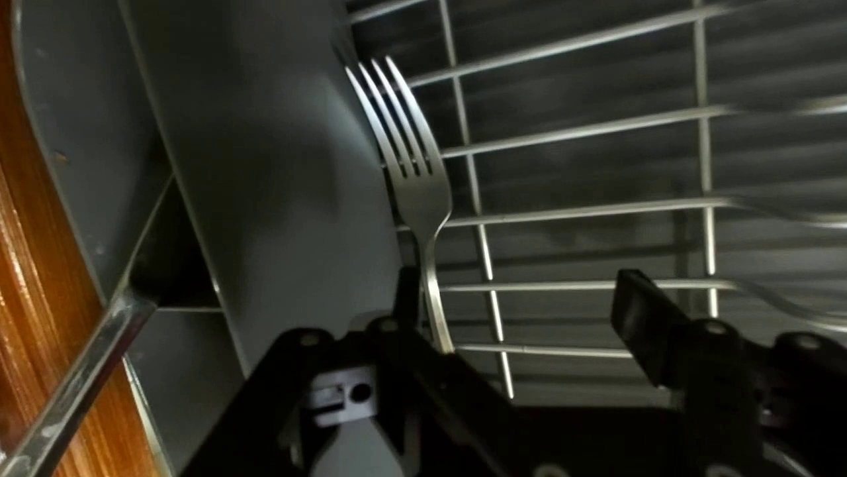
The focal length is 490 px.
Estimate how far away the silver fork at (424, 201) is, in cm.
22.8
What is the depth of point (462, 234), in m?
0.228
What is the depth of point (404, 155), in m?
0.212
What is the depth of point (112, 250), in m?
0.162
